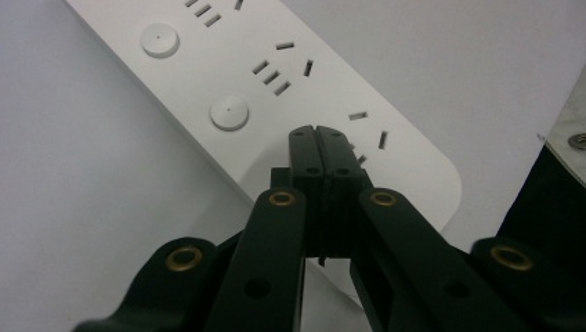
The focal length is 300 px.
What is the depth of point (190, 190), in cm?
13.9
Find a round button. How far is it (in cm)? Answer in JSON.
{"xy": [228, 111], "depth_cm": 11.5}
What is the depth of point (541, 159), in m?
0.161
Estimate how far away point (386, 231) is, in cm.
6.5
